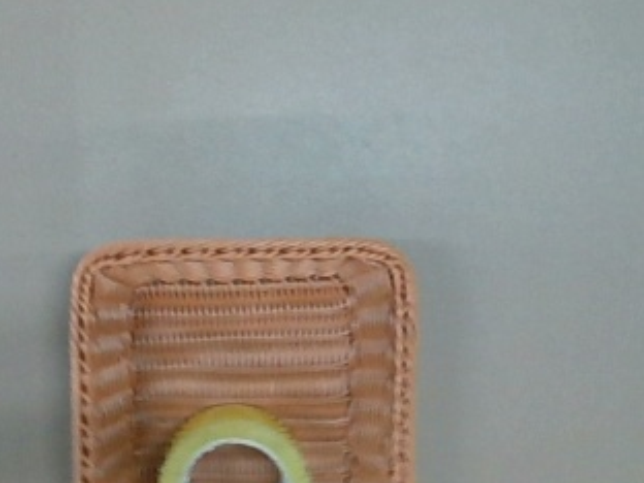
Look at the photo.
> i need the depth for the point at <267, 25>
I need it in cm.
60.6 cm
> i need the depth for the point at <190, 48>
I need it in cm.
60.0 cm
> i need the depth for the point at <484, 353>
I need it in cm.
64.1 cm
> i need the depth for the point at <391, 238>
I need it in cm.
62.7 cm
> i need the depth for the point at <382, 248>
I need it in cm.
57.0 cm
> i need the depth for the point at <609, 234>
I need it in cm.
64.8 cm
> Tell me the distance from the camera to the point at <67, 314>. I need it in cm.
59.8 cm
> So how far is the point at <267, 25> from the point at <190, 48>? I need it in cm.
6.0 cm
